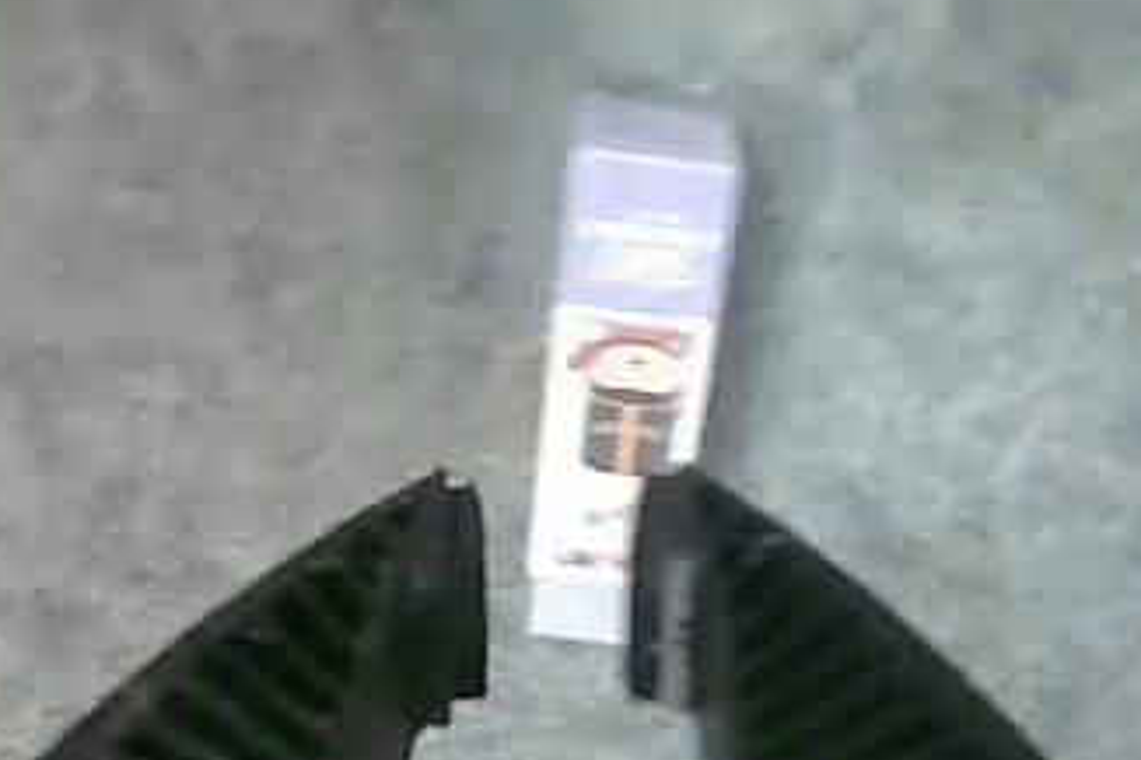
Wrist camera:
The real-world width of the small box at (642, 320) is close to 1.7 cm.
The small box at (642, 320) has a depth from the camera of 16.0 cm.
